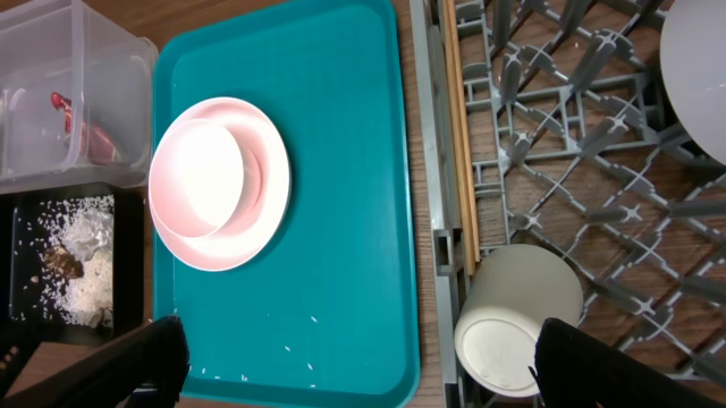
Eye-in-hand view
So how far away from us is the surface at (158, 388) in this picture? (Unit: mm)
83mm.
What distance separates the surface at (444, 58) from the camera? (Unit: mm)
303mm.
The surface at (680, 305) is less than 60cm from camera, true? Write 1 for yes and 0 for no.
1
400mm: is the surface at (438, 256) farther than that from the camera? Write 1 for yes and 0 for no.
0
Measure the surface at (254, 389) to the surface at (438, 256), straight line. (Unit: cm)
26.5cm.
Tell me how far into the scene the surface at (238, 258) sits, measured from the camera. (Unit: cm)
38.0cm.
